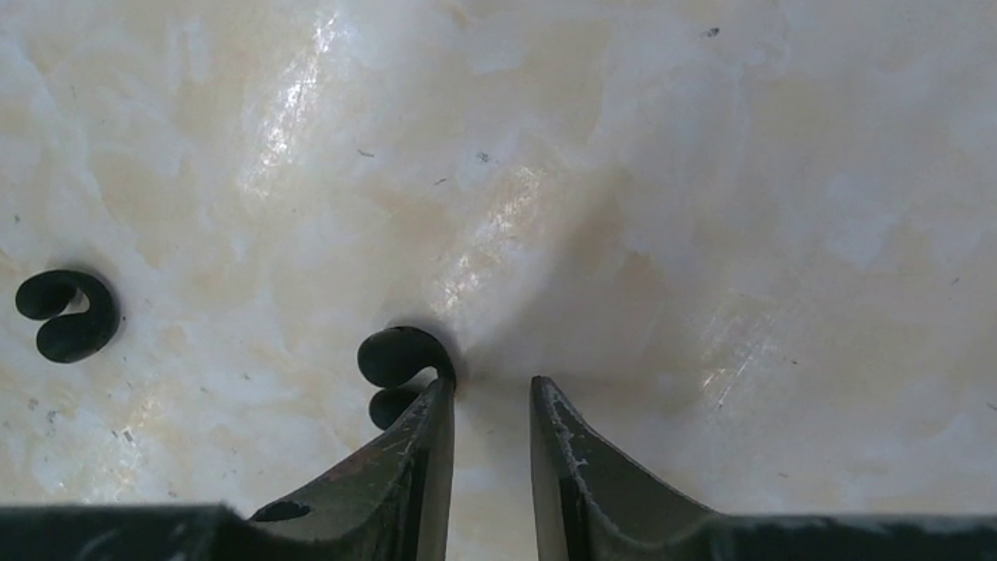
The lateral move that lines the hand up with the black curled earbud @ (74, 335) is 11.6 centimeters left.
